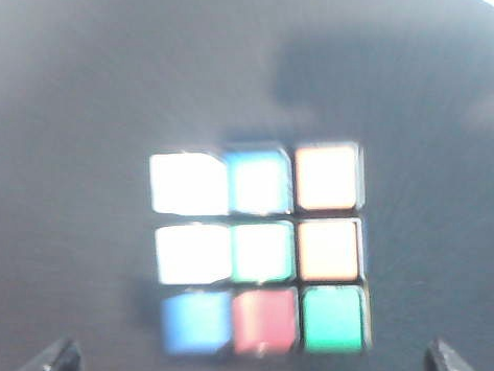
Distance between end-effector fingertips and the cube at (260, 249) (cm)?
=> 4.5 centimeters.
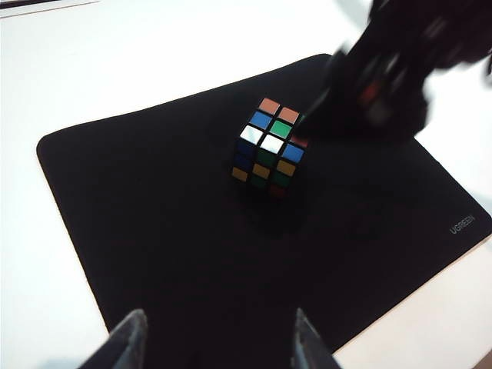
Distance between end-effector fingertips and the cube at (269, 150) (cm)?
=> 20.4 centimeters.
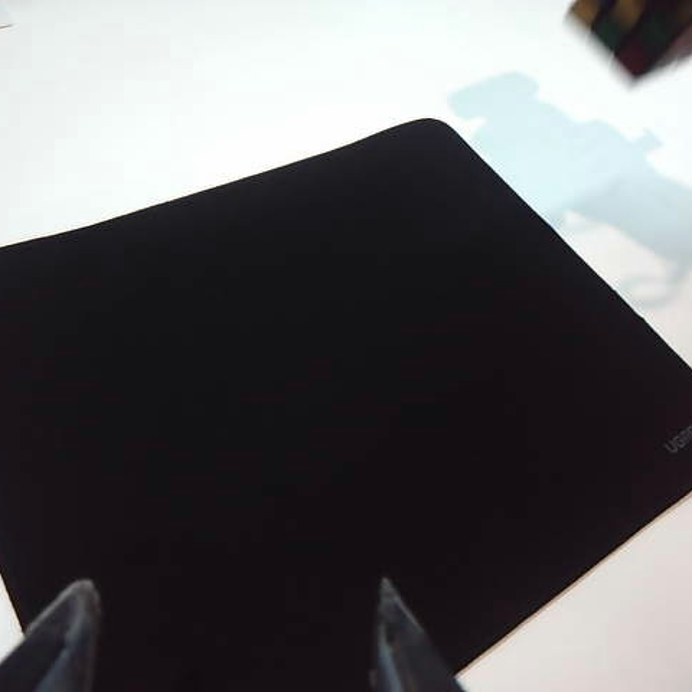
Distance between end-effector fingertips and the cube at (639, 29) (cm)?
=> 37.2 centimeters.
